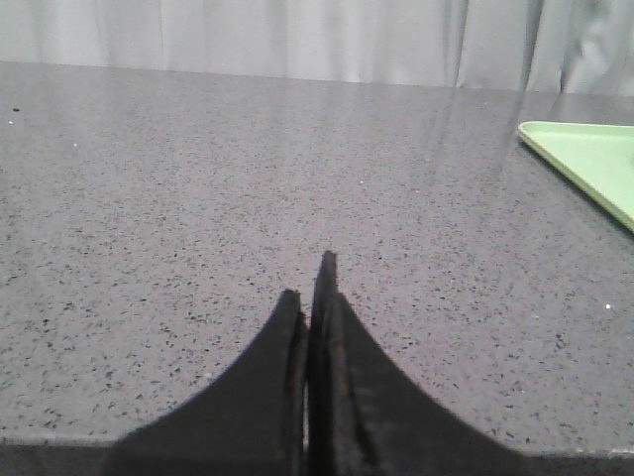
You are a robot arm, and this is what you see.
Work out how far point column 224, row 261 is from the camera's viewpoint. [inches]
about 11.0 in
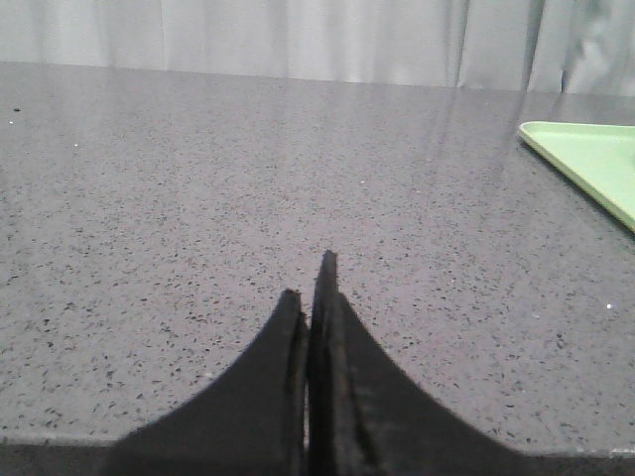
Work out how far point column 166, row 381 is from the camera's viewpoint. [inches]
about 7.8 in
